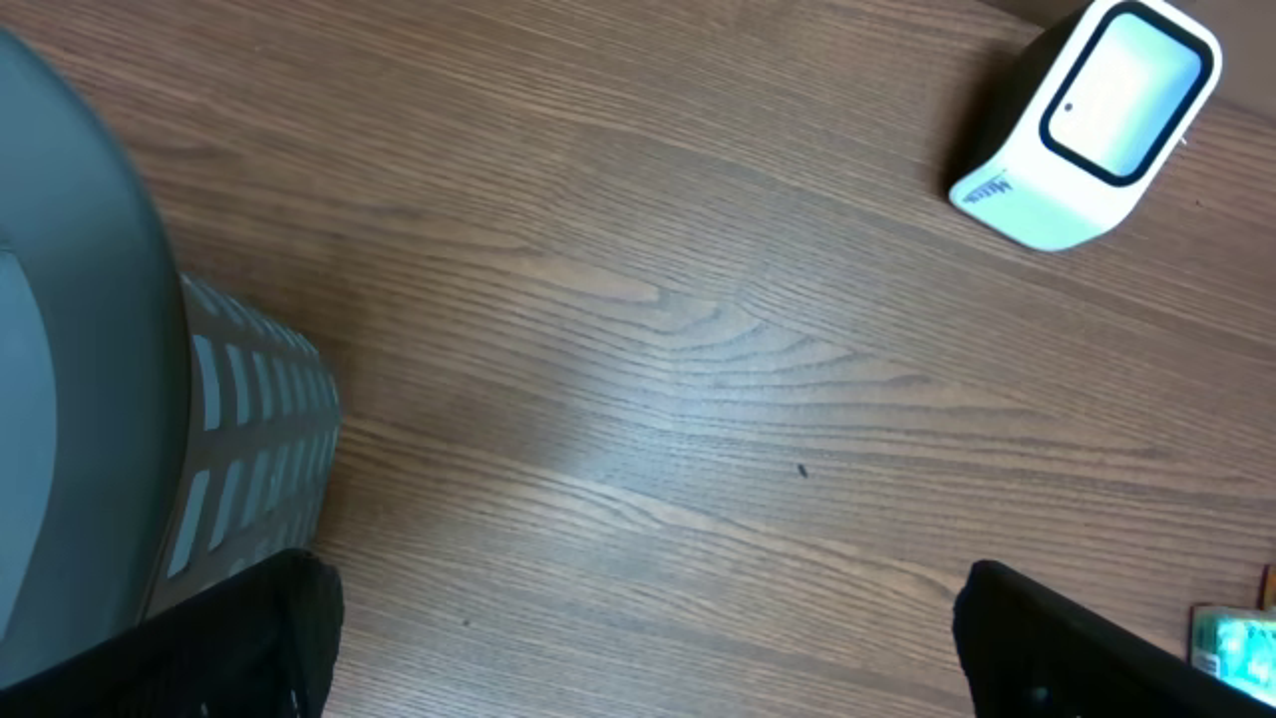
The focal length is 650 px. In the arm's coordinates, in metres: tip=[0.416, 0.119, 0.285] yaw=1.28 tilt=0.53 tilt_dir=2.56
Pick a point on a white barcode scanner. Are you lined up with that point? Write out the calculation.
White barcode scanner: pixel (1113, 78)
Going straight down, the gripper lands at: (555, 441)
Offset right in the image ≈ 0.301 m
Offset up in the image ≈ 0.208 m
Image right, in the arm's axes = (cos(yaw), sin(yaw)) = (cos(1.28), sin(1.28)) = (0.287, 0.958)
Image up, in the arm's axes = (-sin(yaw), cos(yaw)) = (-0.958, 0.287)
Move = offset right · image right + offset up · image up = 0.301 · (0.287, 0.958) + 0.208 · (-0.958, 0.287) = (-0.113, 0.348) m
New position = tip + move = (0.416, 0.119) + (-0.113, 0.348) = (0.303, 0.467) m
Length of the move = √((-0.113)² + 0.348²) = 0.366 m
Lined up (within 0.02 m)? 0.366 ≥ 0.02, so no
